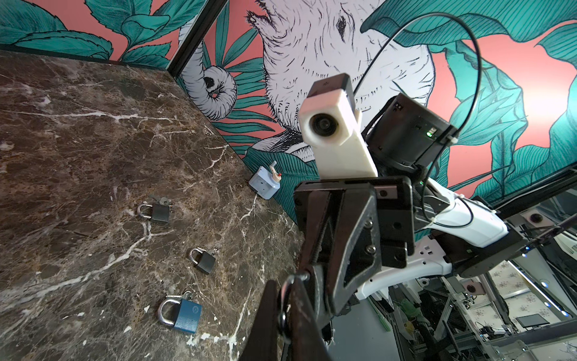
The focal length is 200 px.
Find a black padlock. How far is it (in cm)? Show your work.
Location: (205, 263)
Endpoints: (190, 251), (213, 267)
Size in pixels = √((213 − 190)² + (267 − 251)²) = 28 px
True size ≈ 5.2 cm
Depth = focal length × true size ÷ size in pixels = 200 × 5.2 ÷ 28 = 37.1 cm
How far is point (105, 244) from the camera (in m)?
0.293
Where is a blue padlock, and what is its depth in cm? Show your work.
Location: (185, 324)
Endpoints: (159, 306), (199, 320)
Size in pixels = √((199 − 159)² + (320 − 306)²) = 42 px
True size ≈ 6.2 cm
Depth = focal length × true size ÷ size in pixels = 200 × 6.2 ÷ 42 = 29.5 cm
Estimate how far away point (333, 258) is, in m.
0.126
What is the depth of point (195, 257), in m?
0.381
